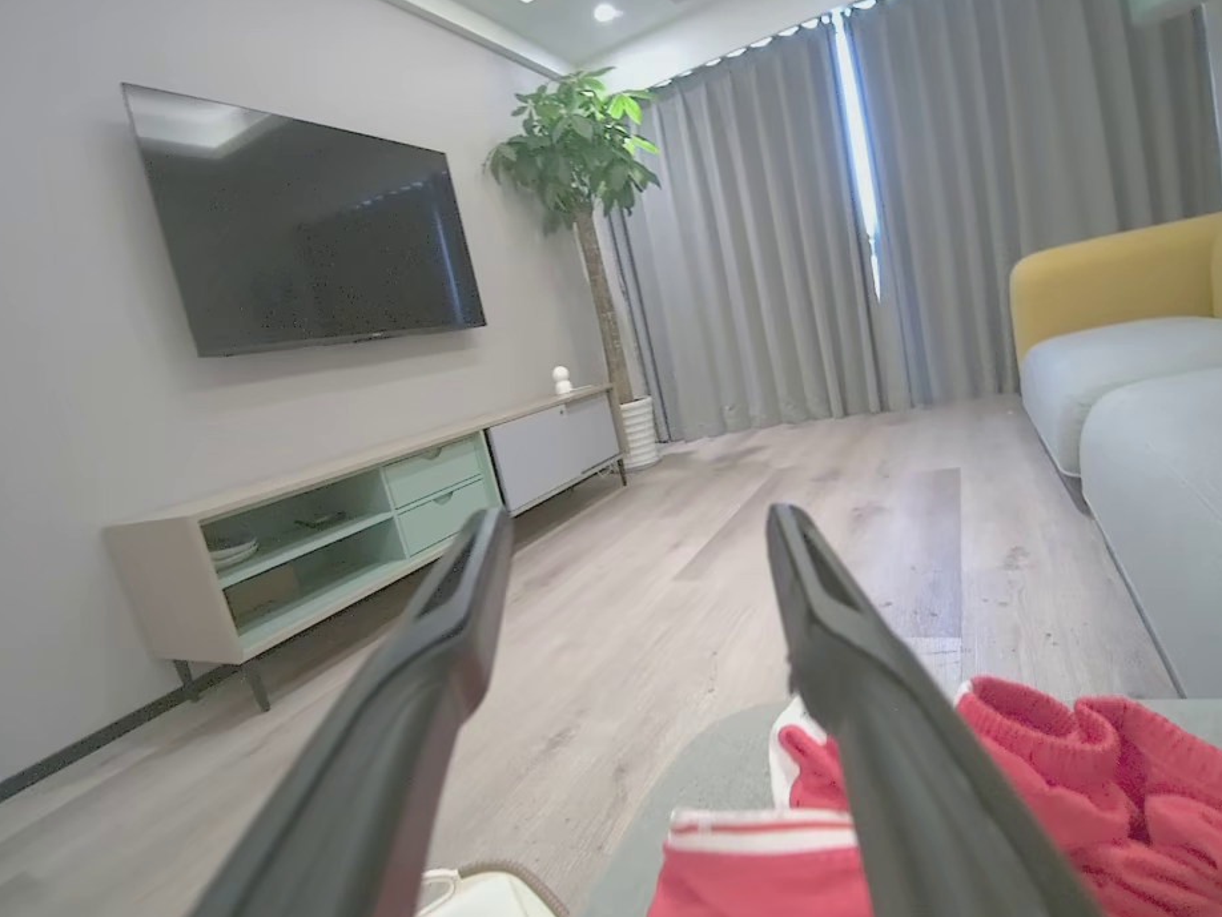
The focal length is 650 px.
If a flash went off at the camera, which object would its light reach last, the potted plant or the wall TV? the potted plant
Seen from the camera, does reaching the wall TV from its right put the hand between the potted plant and the wall TV? yes
If you counted objects on each side of the photo's vertical midline, which side's count, left or right, would include the garment located at [1113, 820]? right
Suppose the camera were aimed squarely at the potted plant. Which way, left or right, should it pan to center the low console? left
